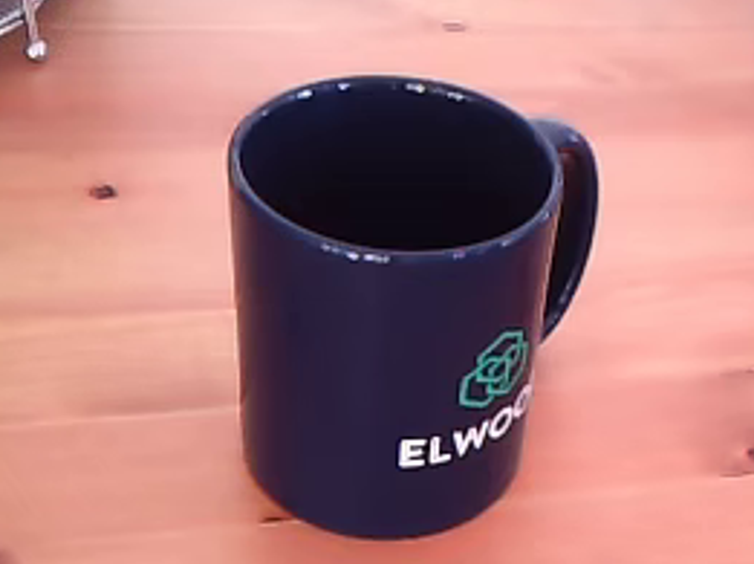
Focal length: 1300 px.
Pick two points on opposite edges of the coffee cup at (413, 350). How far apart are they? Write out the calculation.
Physical span ≈ 12.2 cm
Opposite edges: (413, 79), (413, 536)
Span in pixels = 536 - 79 = 457 px
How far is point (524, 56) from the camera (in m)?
0.57
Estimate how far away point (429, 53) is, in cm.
55.9
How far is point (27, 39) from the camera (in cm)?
50.9
